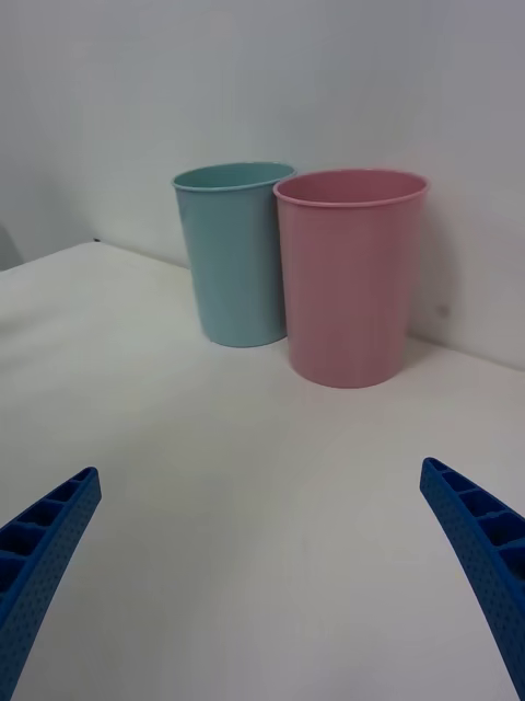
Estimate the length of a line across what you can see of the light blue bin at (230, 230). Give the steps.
Physical size ≈ 26.3 cm
Endpoints: (233, 163), (233, 345)
Size in the image = 345 - 163 = 182 px
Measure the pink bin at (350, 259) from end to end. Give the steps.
Physical size ≈ 26.5 cm
Endpoints: (351, 170), (351, 387)
Size in the image = 387 - 170 = 217 px
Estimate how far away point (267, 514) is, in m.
0.387
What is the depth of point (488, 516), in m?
0.110
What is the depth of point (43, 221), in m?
1.255
